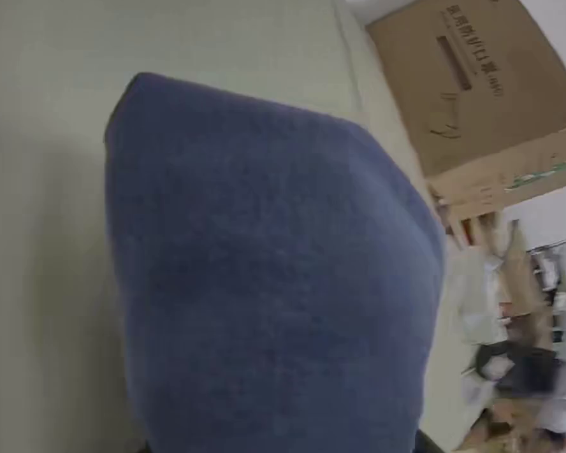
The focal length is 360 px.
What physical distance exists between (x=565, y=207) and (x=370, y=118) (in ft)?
8.78

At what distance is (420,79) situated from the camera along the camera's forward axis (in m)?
0.94

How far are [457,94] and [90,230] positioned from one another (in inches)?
38.24

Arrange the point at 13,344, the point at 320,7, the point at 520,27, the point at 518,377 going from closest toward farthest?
the point at 13,344, the point at 518,377, the point at 320,7, the point at 520,27

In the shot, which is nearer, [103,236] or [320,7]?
[103,236]

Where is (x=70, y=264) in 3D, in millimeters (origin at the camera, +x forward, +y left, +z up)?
(140, 93, -16)

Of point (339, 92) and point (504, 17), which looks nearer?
point (339, 92)

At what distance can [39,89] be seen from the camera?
0.15m

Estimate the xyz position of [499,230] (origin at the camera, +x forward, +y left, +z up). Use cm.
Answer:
(139.0, -93.5, -1.5)

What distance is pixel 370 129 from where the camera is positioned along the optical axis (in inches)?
22.90

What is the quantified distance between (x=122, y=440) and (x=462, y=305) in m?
0.84

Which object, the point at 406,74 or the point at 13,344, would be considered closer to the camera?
the point at 13,344

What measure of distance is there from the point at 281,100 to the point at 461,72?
2.529 feet

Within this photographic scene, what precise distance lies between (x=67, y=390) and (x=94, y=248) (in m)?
0.07

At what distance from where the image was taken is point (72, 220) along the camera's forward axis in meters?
0.15

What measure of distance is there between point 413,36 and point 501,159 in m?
0.47

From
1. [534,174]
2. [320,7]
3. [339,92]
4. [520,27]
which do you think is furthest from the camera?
[534,174]

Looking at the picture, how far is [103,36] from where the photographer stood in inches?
7.43

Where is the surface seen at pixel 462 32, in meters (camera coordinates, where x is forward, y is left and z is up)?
(0.874, -0.517, 0.569)

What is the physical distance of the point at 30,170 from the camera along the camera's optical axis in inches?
5.34

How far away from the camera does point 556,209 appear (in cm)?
236.2

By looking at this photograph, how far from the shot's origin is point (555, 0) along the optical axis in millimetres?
932

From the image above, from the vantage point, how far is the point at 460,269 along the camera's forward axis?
78.5cm
